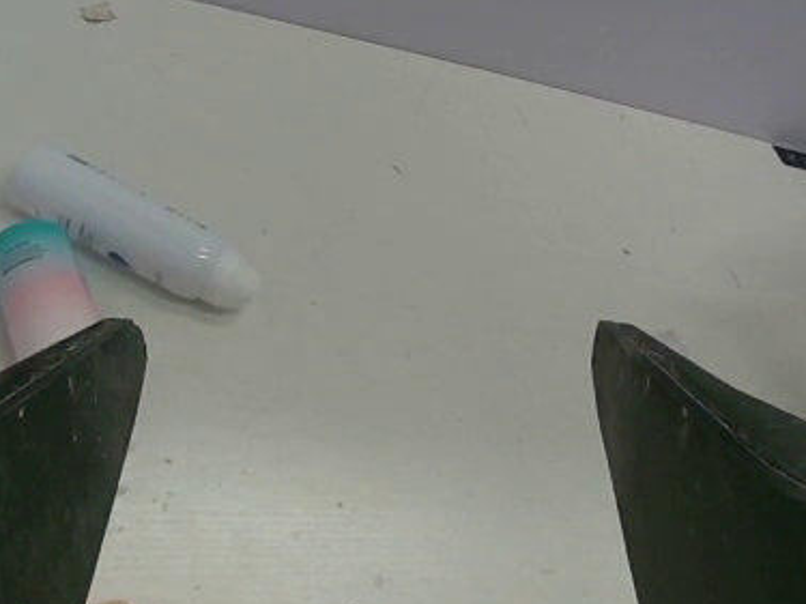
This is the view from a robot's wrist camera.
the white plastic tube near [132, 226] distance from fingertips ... 373 mm.
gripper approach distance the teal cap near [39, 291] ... 174 mm.
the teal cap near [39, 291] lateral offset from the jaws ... Left: 179 mm.
